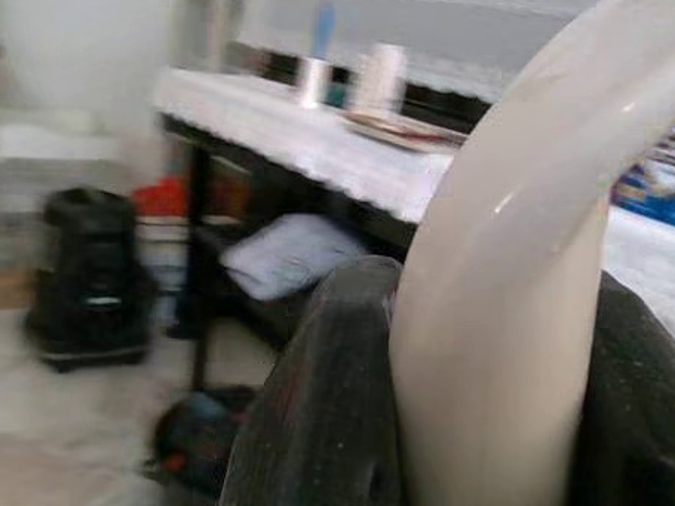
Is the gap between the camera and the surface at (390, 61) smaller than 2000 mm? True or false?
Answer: True.
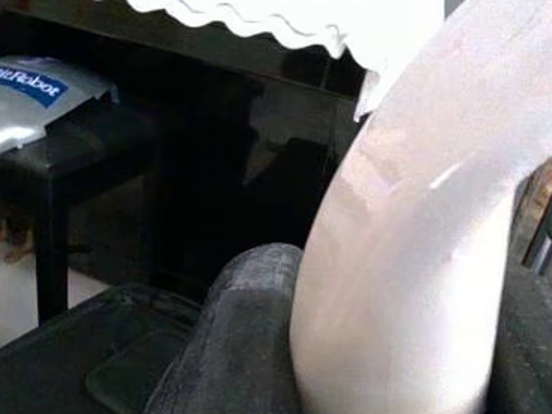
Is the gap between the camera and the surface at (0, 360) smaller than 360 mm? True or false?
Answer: False.
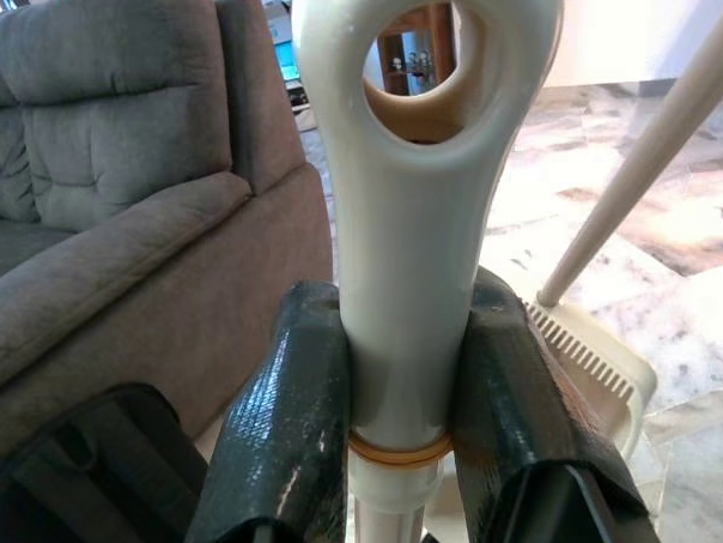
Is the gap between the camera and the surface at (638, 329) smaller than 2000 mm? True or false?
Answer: True.
